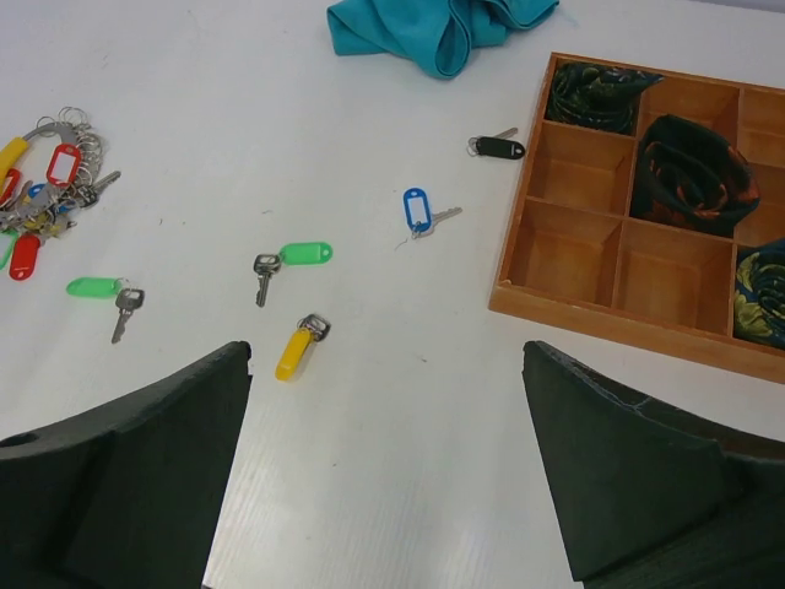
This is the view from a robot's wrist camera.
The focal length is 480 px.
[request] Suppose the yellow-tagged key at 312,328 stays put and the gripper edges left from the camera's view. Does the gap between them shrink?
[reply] Yes.
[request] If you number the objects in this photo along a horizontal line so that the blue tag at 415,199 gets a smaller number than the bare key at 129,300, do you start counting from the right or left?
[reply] Right.
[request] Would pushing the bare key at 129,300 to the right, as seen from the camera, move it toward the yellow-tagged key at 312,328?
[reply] Yes.
